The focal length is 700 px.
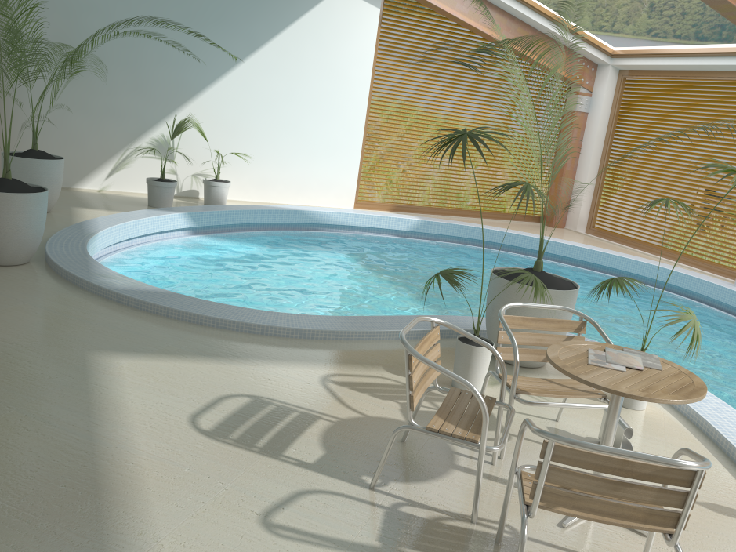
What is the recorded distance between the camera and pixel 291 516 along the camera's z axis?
293cm

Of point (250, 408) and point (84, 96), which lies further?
point (84, 96)

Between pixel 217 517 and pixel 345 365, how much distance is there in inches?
76.7

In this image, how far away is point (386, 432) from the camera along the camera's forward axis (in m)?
3.81

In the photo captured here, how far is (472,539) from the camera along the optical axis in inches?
116

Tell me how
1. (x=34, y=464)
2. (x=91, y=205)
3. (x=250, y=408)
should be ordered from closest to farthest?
(x=34, y=464)
(x=250, y=408)
(x=91, y=205)

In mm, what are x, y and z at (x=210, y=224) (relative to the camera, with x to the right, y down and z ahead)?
(-2137, -697, 9439)

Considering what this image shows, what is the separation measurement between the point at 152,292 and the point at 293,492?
2812mm

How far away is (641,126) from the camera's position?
1229cm

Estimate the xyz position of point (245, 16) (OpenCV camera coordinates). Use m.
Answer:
(-1.81, -3.84, 10.29)

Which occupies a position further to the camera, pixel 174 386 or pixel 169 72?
pixel 169 72

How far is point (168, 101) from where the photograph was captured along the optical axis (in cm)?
1018

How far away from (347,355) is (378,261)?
14.8 feet

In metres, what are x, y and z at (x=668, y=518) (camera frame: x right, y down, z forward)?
(1.04, 0.84, 2.42)

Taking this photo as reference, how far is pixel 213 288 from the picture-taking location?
7.01 metres

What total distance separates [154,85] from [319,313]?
5288mm

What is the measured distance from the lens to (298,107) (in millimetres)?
10962

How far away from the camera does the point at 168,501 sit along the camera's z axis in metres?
2.92

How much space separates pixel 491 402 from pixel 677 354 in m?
4.32

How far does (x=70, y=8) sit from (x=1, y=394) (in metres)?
7.43

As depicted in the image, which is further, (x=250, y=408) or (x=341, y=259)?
(x=341, y=259)

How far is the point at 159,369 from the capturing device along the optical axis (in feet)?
13.8

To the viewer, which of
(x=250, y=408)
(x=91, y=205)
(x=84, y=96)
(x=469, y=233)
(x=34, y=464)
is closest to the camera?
(x=34, y=464)
